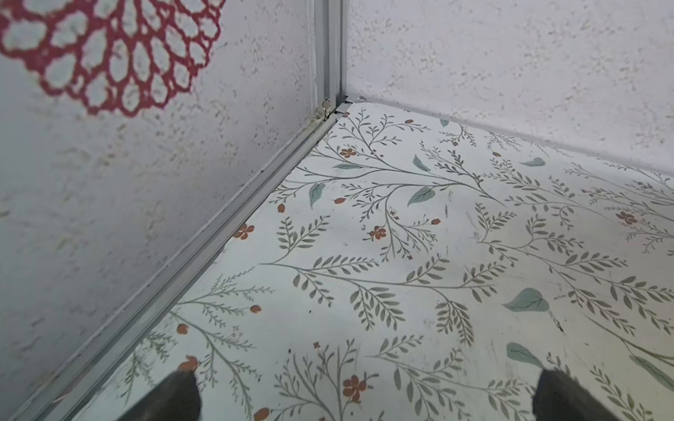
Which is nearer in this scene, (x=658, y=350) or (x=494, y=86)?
(x=658, y=350)

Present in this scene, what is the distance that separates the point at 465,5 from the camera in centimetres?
35.5

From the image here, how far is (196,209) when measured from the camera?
33.6cm

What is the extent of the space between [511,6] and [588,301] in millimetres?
271

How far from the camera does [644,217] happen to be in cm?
28.4

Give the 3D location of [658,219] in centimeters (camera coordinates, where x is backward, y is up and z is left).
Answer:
(-28.2, -0.8, -27.4)

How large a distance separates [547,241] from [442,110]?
0.711ft

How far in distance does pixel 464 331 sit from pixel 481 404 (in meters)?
0.040

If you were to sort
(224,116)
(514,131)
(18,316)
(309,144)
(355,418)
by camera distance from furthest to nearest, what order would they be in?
(514,131), (309,144), (224,116), (18,316), (355,418)

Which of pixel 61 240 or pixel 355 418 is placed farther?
pixel 61 240

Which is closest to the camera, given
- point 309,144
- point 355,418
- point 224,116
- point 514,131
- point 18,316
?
point 355,418

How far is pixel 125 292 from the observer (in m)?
0.295

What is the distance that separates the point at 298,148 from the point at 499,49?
9.48 inches

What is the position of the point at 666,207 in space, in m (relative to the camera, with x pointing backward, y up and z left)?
(-0.291, 0.003, -0.292)

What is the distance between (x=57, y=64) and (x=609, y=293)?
14.48 inches

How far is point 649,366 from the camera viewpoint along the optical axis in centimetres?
20.3

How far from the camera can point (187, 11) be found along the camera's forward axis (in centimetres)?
26.8

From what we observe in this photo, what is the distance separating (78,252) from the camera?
25.5cm

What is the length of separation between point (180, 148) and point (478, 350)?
259 millimetres

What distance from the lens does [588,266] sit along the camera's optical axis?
0.255 meters

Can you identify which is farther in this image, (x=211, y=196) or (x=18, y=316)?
(x=211, y=196)

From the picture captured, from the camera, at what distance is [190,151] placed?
311mm

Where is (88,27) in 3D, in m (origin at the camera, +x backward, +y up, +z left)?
(-0.217, 0.100, 0.142)
